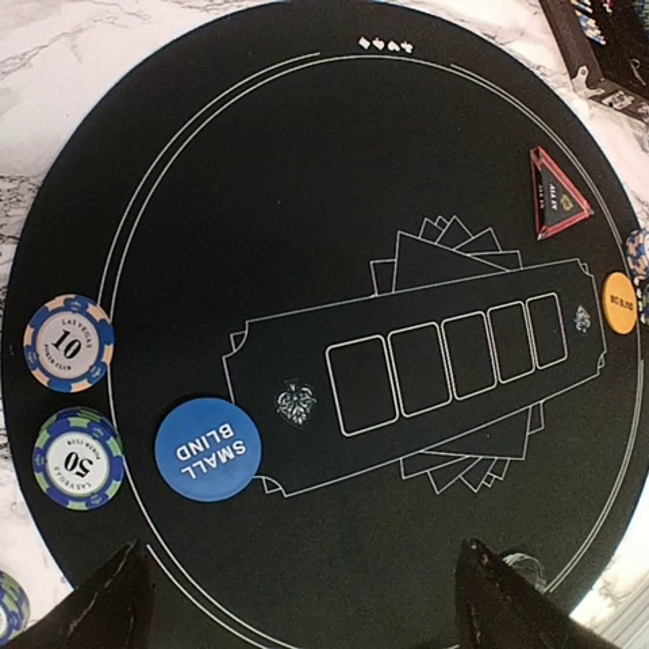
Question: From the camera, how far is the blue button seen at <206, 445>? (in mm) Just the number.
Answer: 200

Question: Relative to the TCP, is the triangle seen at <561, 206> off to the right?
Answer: yes

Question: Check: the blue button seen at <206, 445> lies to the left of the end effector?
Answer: yes

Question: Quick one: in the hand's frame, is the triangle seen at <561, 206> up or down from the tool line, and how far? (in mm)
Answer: up by 53

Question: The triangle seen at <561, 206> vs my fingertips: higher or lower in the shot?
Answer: higher

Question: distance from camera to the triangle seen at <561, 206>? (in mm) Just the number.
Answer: 280

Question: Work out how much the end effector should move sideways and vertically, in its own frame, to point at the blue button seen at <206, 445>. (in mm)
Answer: left by 43, then down by 42

